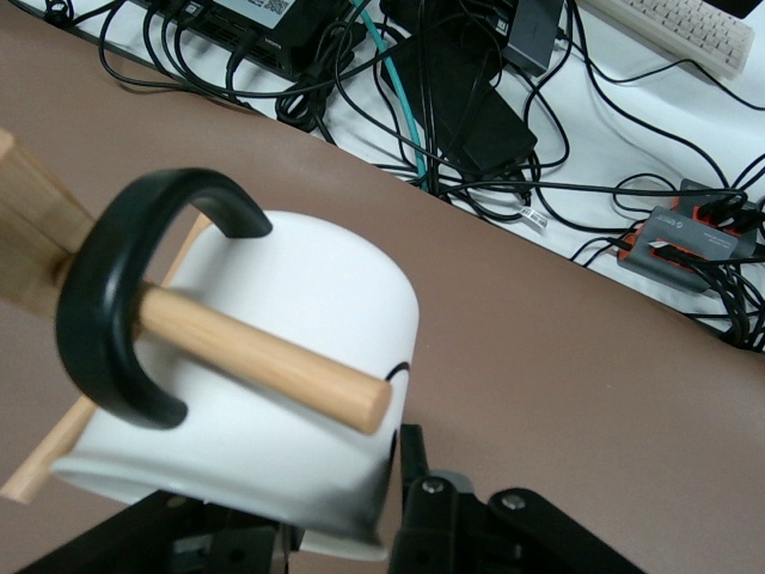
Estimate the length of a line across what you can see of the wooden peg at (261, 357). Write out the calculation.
True size ~ 1.1 cm
Edges: (250, 383), (271, 334)
Apparent size = sqrt((271 - 250)**2 + (383 - 334)**2) = 53 px
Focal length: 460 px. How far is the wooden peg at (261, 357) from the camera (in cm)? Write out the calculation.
Depth = focal length * true size / apparent size = 460 * 1.1 / 53 = 9.5 cm
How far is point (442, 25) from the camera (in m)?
0.52
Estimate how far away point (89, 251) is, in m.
0.08
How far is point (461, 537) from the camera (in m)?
0.10
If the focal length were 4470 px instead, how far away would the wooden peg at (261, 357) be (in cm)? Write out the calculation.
Depth = focal length * true size / apparent size = 4470 * 1.1 / 53 = 92.8 cm
